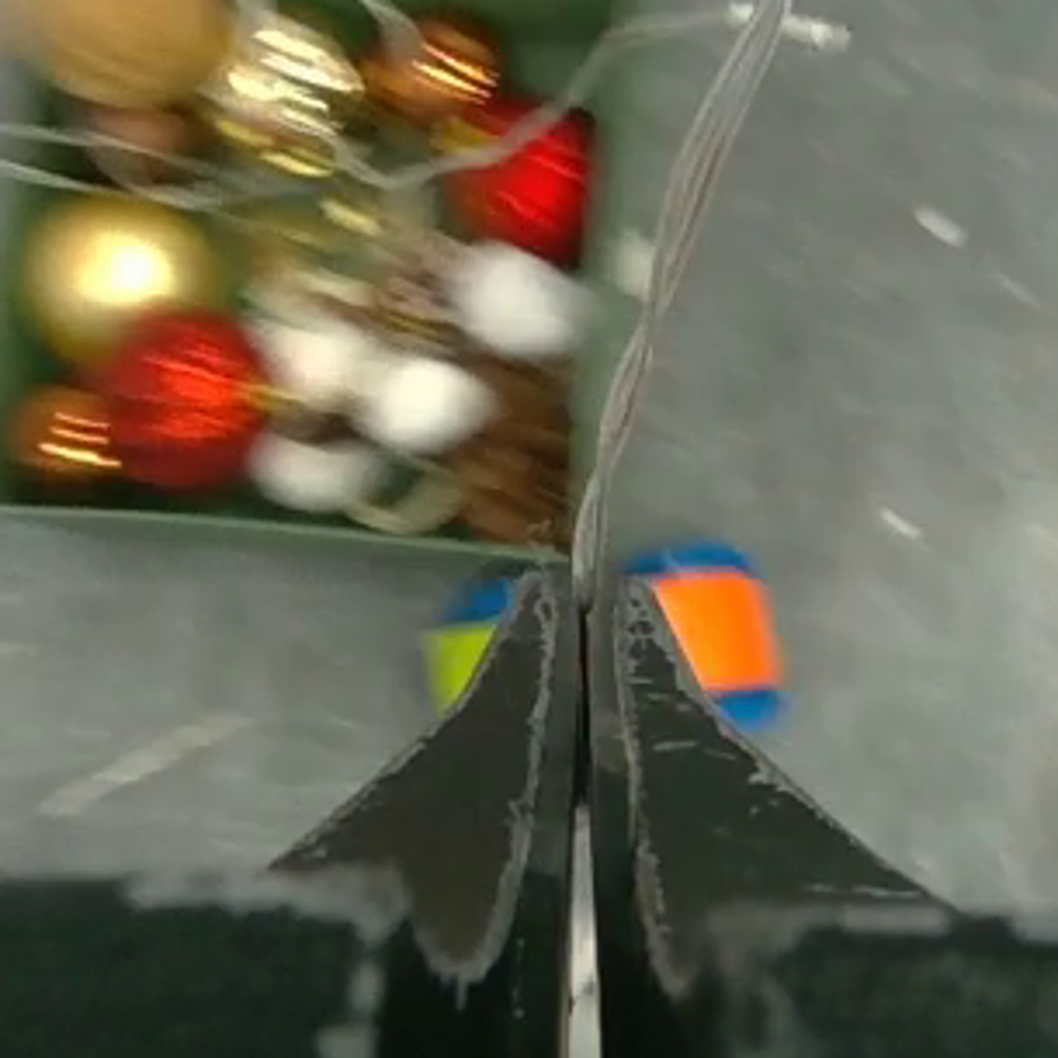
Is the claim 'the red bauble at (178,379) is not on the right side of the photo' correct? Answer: Yes.
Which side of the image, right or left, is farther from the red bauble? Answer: Right.
